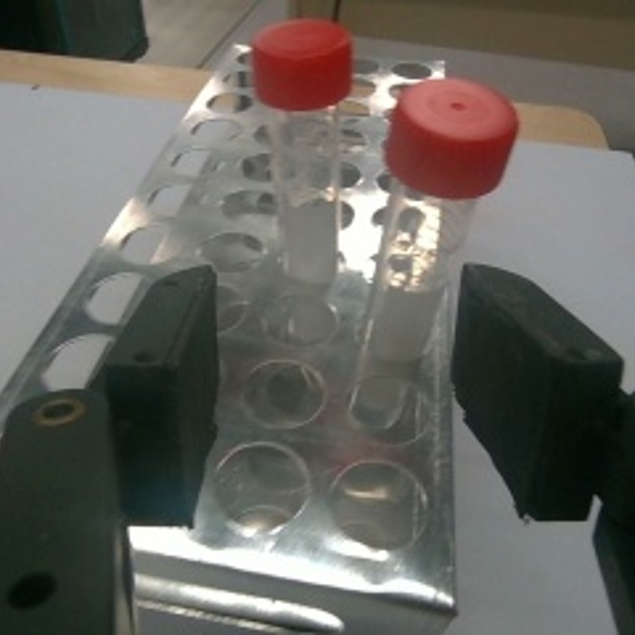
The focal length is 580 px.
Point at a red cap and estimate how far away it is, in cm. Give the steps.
Location: (302, 46)
Endpoints: (252, 64), (350, 64)
Span in pixels = 350 - 252 = 98 px
Actual span ~ 2.0 cm
Depth = focal length * actual span / span in pixels = 580 * 2.0 / 98 = 11.8 cm
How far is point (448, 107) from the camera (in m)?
0.096
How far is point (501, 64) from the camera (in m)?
2.134
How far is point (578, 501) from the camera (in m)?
0.080
